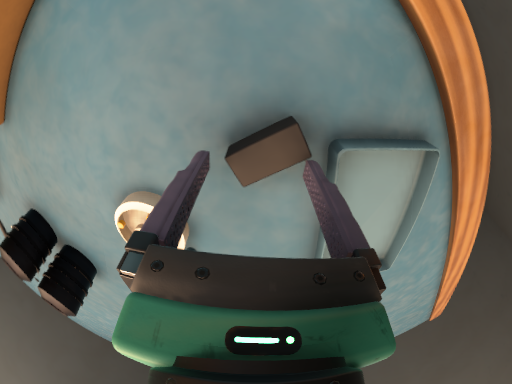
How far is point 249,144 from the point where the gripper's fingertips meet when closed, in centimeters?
1.8

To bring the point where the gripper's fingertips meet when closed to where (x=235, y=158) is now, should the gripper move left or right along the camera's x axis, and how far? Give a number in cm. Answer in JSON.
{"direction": "left", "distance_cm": 1.8}

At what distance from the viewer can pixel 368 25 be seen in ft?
0.380

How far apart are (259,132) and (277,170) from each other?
3.8cm

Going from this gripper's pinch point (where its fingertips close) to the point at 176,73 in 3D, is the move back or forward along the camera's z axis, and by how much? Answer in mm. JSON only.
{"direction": "back", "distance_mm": 19}

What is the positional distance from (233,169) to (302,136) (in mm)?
64

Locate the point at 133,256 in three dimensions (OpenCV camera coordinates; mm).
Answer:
(-48, 25, 65)

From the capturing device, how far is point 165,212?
9.0 cm

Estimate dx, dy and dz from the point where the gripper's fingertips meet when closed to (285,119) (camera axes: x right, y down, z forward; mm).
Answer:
(25, -40, 0)

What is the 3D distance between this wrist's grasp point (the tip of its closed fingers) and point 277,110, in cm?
5.3

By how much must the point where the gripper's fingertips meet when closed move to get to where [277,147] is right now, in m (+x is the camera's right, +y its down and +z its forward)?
(0.016, -0.012, -0.009)

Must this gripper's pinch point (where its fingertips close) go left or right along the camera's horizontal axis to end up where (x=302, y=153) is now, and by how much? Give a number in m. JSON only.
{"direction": "right", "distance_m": 0.037}

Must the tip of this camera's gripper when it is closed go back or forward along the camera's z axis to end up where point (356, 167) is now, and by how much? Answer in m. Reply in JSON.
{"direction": "forward", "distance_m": 0.030}

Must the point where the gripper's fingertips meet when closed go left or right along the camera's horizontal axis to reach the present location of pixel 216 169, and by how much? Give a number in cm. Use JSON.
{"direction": "left", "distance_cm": 4.2}

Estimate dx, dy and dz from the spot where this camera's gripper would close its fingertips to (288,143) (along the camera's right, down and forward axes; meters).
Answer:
(0.025, -0.015, -0.011)

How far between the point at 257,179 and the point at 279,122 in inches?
2.15

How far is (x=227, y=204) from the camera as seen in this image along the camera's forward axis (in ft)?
0.747

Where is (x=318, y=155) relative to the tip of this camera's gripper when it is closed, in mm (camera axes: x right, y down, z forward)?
(62, -13, 27)

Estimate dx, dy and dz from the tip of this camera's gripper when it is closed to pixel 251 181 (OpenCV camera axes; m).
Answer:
(-0.005, 0.015, 0.009)

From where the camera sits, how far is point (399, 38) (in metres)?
0.117
